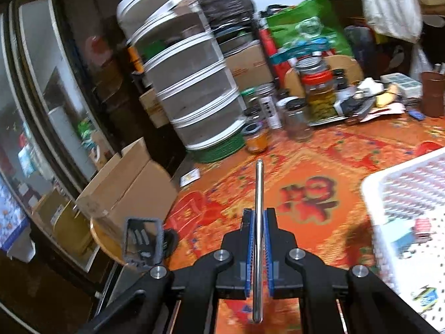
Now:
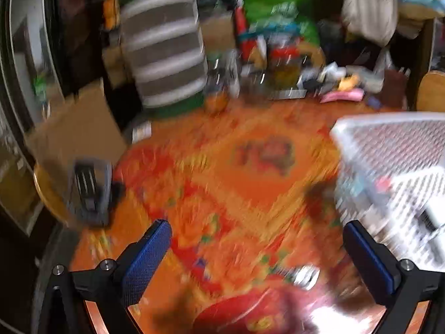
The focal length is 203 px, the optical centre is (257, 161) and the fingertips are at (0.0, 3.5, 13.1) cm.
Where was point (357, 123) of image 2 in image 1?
[391, 173]
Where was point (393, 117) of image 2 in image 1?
[427, 156]
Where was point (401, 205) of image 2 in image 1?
[440, 245]
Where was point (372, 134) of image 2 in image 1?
[405, 181]
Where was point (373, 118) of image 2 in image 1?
[405, 164]
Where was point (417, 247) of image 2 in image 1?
out of view
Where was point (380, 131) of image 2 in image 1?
[415, 175]
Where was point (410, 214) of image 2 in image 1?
out of view
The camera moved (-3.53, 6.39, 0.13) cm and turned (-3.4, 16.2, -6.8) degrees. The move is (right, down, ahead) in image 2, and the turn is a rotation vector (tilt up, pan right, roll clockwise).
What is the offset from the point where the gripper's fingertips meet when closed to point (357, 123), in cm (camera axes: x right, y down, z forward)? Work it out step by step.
Match in image 1: (391, 173)
Lens distortion: too large to triangulate
Depth ≈ 23.4 cm
Right of the camera ≈ 12.8 cm
Down from the camera ≈ -4.8 cm
Offset = (right, down, depth) − fingertips = (12.8, -4.8, 23.4) − (0.0, 3.5, 13.1) = (12.8, -8.3, 10.3) cm
If I closed now, would that point be between the fingertips? no
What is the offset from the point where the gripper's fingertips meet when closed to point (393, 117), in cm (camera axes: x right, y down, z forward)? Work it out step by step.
Match in image 1: (427, 156)
Lens distortion: too large to triangulate
Depth ≈ 23.8 cm
Right of the camera ≈ 19.4 cm
Down from the camera ≈ -6.2 cm
Offset = (right, down, depth) − fingertips = (19.4, -6.2, 23.8) − (0.0, 3.5, 13.1) = (19.4, -9.7, 10.7) cm
If I closed now, would that point be between the fingertips? no
